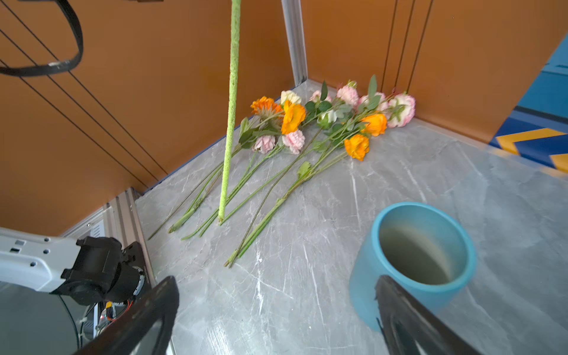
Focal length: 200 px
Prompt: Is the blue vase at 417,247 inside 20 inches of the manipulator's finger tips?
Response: yes

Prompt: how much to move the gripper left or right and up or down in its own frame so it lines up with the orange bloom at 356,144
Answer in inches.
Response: right 8 / down 3

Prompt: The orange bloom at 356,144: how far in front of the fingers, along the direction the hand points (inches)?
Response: 15

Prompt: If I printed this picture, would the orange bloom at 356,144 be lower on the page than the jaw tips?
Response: no

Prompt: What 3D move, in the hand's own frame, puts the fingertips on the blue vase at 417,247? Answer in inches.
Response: right 6 / down 3 / forward 3

